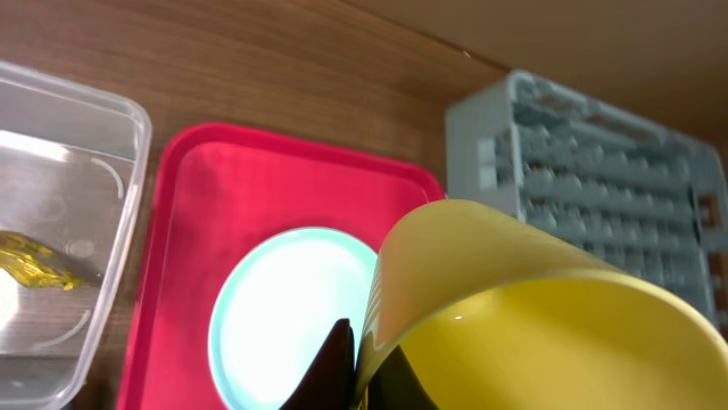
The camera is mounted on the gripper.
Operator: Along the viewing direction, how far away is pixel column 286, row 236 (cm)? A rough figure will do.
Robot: About 34 centimetres.
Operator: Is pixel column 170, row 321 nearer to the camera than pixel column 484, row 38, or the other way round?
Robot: It's pixel column 170, row 321.
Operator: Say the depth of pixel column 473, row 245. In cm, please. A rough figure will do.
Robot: Depth: 9 centimetres.
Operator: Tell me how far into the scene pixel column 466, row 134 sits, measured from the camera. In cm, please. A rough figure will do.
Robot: Depth: 44 centimetres.
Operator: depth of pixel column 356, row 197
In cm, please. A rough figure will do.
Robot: It's about 40 centimetres away.
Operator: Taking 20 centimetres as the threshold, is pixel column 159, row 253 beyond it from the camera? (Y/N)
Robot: Y
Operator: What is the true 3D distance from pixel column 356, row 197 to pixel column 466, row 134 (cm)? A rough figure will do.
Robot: It comes to 16 centimetres.
